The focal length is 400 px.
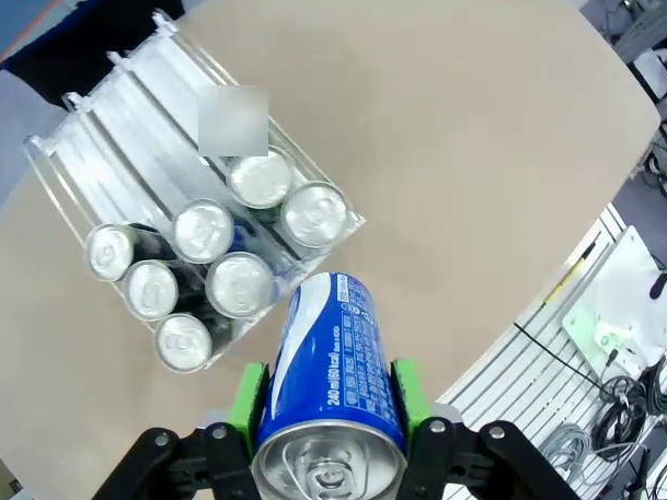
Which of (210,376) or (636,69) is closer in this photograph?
(210,376)

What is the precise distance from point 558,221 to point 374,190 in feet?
0.811

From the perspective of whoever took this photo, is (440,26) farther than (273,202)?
Yes

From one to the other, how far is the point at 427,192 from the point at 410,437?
0.375m

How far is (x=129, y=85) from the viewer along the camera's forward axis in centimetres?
43.3

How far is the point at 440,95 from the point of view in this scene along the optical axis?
17.81 inches

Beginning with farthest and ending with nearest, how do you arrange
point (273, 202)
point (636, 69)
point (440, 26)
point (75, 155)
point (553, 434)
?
1. point (636, 69)
2. point (553, 434)
3. point (440, 26)
4. point (75, 155)
5. point (273, 202)

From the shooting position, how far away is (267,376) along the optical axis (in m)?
0.140

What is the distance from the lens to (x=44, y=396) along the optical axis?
16.59 inches

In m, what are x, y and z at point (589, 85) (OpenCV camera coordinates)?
(0.383, -0.247, 0.466)

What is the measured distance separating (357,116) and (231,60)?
17.4 centimetres

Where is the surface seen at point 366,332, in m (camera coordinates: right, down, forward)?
(0.013, 0.033, 0.157)

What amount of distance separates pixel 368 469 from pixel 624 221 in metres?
1.810

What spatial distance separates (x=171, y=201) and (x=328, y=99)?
0.723ft

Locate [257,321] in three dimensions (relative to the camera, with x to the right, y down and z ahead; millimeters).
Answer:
(-85, 80, 431)

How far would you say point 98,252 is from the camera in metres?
0.309

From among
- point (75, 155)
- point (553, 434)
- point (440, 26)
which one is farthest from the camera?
point (553, 434)

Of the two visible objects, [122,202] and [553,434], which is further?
[553,434]

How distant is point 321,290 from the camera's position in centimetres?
18.3

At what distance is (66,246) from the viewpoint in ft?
1.411

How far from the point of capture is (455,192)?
0.449 metres

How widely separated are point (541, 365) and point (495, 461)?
60.2 centimetres

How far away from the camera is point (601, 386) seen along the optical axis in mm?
563
